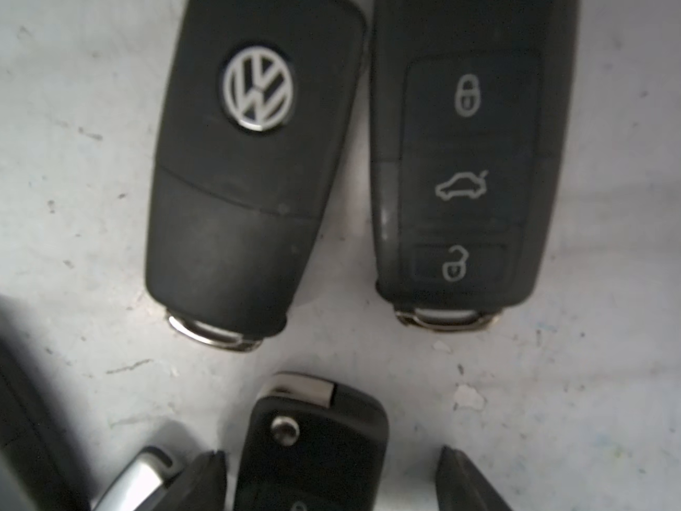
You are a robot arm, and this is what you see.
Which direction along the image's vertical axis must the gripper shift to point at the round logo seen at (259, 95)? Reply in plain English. Up, as the camera sees it.
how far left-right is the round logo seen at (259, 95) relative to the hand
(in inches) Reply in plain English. For the round logo seen at (259, 95): 0.5 in left.
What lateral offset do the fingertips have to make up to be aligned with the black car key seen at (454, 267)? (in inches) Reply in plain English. Looks like 0.8 in right.
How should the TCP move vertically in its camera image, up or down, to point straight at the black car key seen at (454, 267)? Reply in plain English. It's up.
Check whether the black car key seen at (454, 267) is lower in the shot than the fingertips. No.
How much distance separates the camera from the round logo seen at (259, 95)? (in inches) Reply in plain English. The depth is 2.4 in.
